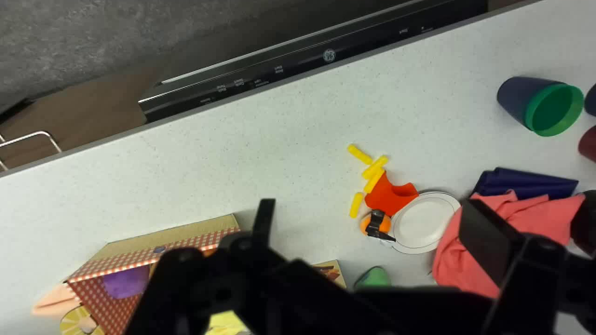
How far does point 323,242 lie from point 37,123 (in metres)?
0.78

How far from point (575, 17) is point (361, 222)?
0.46m

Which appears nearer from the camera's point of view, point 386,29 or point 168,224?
point 386,29

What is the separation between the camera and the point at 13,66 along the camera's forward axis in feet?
3.78

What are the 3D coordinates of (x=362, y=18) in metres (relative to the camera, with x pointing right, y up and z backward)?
(0.102, 0.242, -0.552)

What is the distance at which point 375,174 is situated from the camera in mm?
599

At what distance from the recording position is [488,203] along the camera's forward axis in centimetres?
64.7

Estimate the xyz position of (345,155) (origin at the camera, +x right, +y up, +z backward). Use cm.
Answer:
(7.9, 2.1, -57.8)

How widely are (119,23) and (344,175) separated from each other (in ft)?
3.26

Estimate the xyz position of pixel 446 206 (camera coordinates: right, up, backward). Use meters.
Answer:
(0.285, -0.075, -0.663)

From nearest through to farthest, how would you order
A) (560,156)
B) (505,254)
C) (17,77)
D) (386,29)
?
1. (505,254)
2. (386,29)
3. (560,156)
4. (17,77)

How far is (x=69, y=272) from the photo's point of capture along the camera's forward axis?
60.4 cm

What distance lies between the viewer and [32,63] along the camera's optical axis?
45.57 inches

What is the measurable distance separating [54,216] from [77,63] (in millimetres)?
850

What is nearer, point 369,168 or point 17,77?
point 369,168

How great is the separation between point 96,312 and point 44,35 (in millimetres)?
1020

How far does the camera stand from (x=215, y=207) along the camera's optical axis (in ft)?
1.93

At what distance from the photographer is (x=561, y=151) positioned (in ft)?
2.15

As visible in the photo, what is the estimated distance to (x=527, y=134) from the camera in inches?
24.37

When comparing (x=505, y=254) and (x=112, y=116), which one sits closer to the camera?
(x=505, y=254)

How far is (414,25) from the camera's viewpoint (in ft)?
1.71

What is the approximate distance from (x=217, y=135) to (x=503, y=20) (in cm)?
45.3

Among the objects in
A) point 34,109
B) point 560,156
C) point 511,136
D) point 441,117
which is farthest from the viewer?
point 34,109
